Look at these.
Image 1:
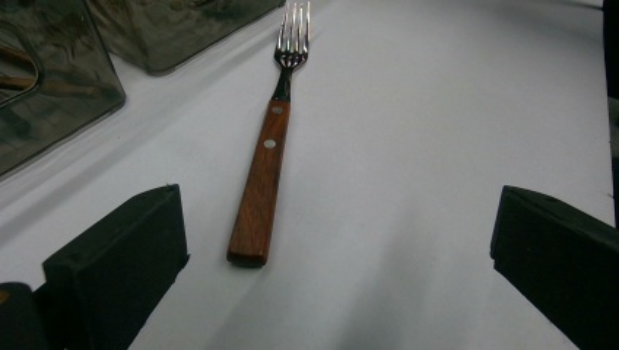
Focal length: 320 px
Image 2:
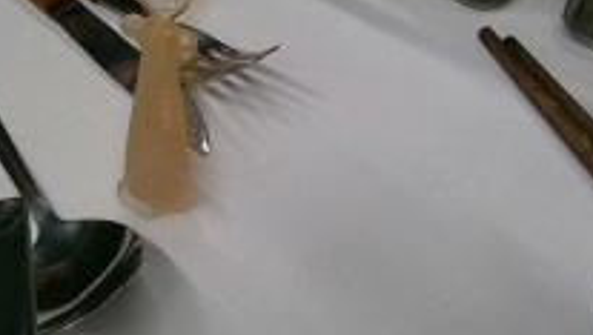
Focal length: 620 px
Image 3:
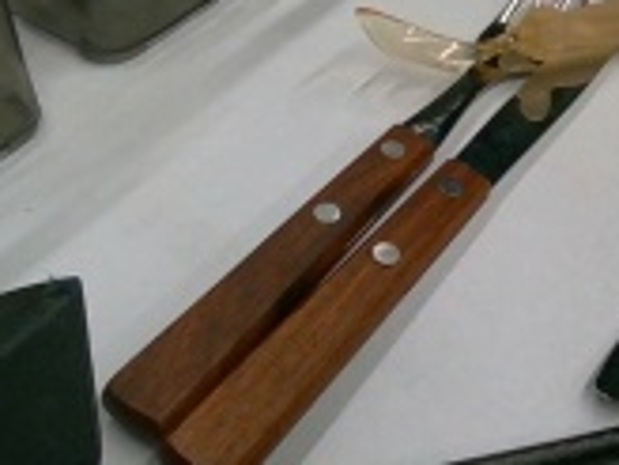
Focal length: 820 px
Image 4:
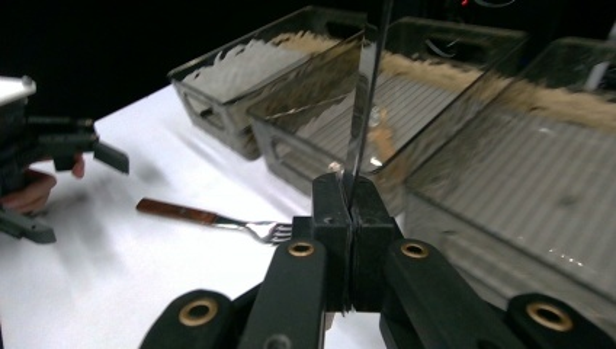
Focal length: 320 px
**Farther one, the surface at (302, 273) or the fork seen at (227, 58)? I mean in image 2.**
the fork seen at (227, 58)

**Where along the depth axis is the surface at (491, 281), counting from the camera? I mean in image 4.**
about 188 mm

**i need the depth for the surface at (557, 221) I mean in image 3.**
about 198 mm

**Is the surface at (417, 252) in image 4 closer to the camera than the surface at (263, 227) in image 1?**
yes

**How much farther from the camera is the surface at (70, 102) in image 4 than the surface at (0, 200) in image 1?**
797 mm

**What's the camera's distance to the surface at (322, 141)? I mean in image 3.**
about 216 mm

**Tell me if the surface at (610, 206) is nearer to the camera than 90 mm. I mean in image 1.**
no

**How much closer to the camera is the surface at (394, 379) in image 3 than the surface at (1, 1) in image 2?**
94 mm

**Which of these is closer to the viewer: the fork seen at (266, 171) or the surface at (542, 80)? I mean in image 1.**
the fork seen at (266, 171)

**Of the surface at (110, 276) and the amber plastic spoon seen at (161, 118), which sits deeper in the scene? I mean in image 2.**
the amber plastic spoon seen at (161, 118)

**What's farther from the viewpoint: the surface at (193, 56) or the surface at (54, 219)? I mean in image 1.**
the surface at (193, 56)

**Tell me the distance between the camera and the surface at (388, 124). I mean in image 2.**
about 192 mm

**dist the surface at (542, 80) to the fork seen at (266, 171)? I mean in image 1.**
about 233 mm

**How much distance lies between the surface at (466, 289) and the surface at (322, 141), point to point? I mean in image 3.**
about 58 mm

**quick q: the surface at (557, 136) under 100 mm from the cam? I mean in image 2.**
no

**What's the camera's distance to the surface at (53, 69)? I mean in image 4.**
about 883 mm

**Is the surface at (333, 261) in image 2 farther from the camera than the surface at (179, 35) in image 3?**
no

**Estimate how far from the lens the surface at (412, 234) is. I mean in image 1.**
about 149 mm

